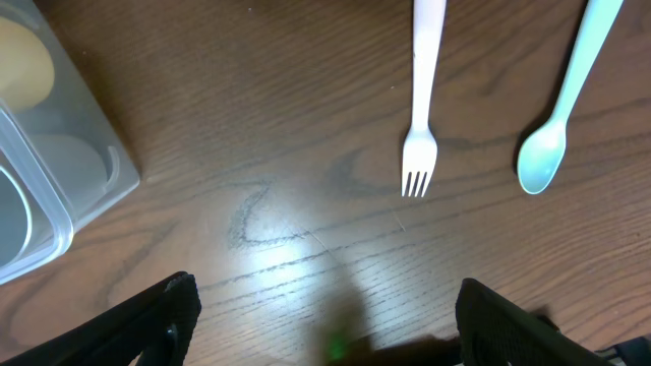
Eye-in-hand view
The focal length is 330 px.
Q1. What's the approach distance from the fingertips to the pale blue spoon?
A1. 16.3 cm

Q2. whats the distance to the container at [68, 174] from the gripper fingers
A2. 17.5 cm

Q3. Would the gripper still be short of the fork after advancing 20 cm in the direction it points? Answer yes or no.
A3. no

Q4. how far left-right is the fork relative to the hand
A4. 7.1 cm right

